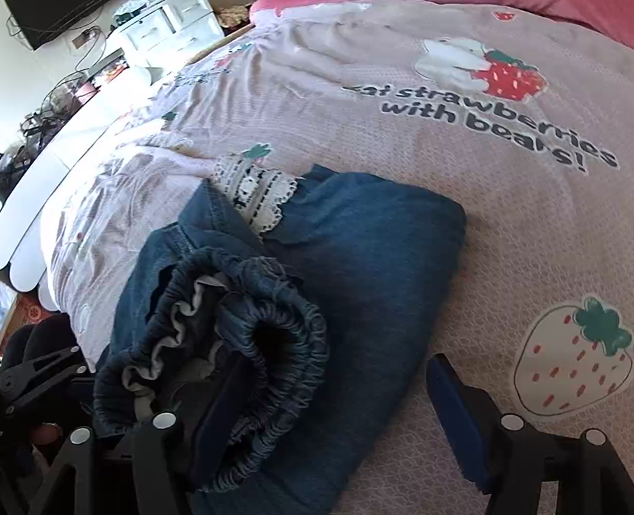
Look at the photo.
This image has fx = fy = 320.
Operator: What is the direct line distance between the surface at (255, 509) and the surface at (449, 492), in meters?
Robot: 0.079 m
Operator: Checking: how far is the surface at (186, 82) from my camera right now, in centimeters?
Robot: I'd say 59.4 cm.
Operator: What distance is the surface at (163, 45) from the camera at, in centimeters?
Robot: Close to 122.0 cm.
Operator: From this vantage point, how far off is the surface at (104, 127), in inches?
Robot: 45.4 in or so.
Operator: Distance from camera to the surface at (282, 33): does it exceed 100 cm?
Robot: no
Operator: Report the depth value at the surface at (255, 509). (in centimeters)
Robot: I'd estimate 9.5 cm.
